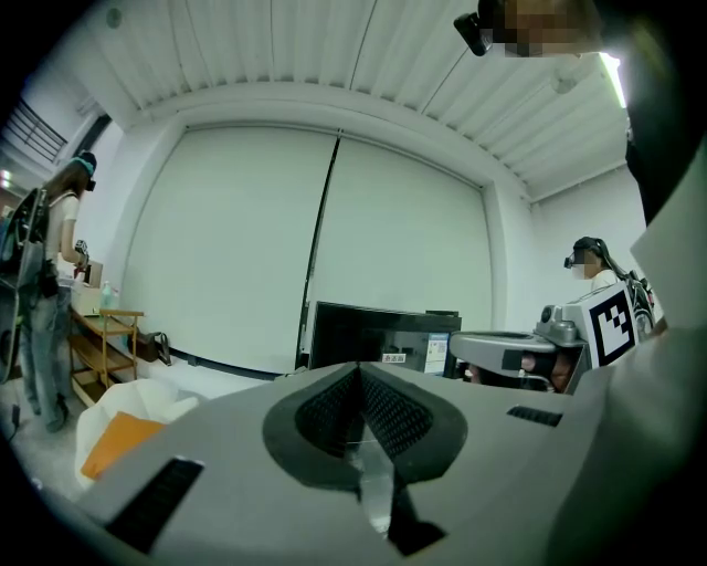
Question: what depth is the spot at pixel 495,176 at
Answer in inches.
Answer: 58.0

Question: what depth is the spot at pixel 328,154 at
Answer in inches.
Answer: 47.9

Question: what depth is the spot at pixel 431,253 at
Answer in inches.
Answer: 53.4

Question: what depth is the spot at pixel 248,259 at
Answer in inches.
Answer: 39.9

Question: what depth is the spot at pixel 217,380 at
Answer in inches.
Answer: 35.4

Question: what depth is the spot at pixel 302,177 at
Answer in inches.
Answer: 45.1

